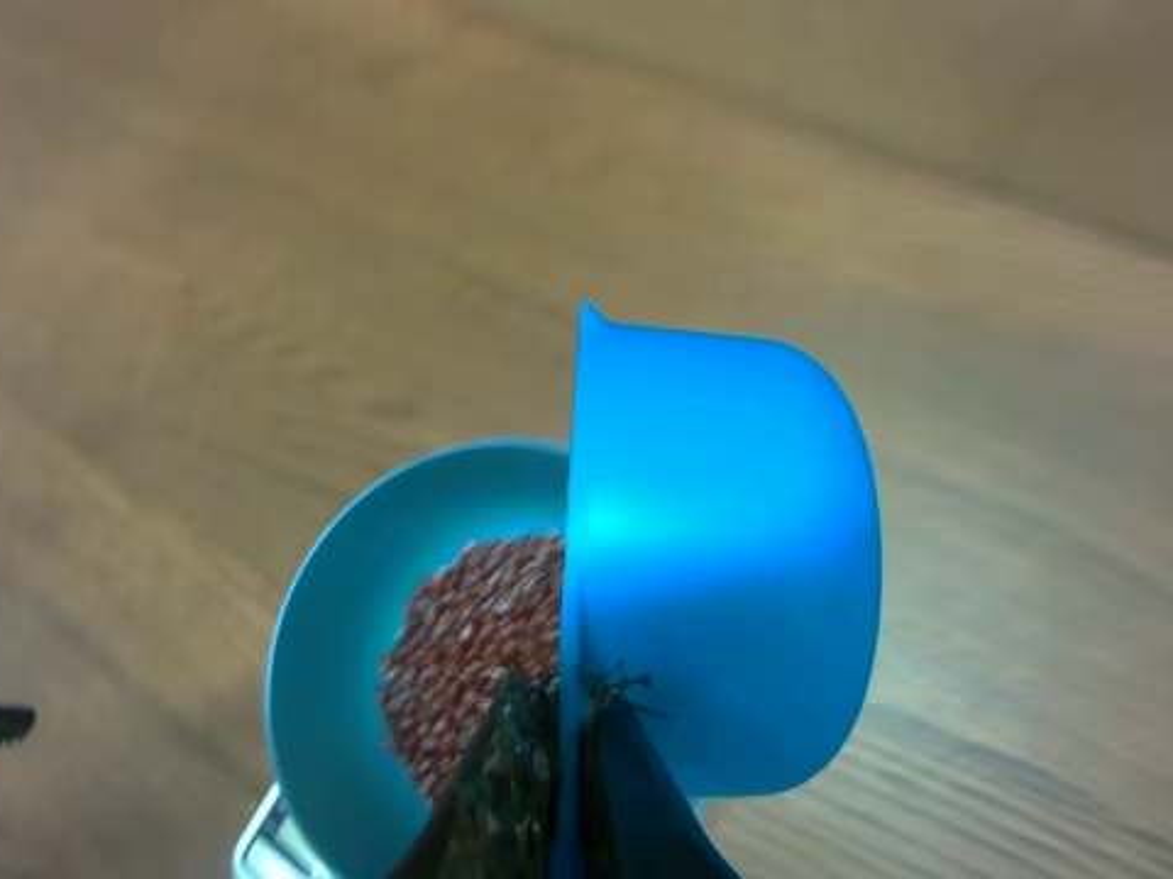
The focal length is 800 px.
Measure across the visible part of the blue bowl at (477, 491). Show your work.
Physical span ≈ 14.9 cm
Edge pixels: (301, 827), (481, 441)
Span in the image = sqrt((481 - 301)^2 + (827 - 441)^2) = 426 px
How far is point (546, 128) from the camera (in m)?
0.486
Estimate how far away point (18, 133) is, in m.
0.569
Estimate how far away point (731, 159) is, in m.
0.455
